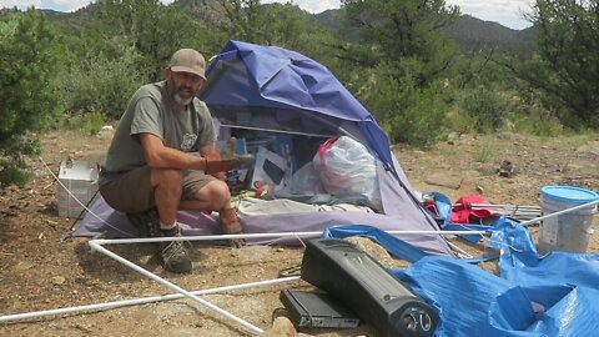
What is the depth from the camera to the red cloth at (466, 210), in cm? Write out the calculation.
Opposite edges: (451, 221), (491, 211)
Physical size across the view ≈ 28.7 cm
Size in the image = √((491 − 451)² + (221 − 211)²) = 41 px
Focal length ≈ 580 px
Distance from the camera = focal length × physical size ÷ size in the image = 580 × 28.7 ÷ 41 = 406.0 cm
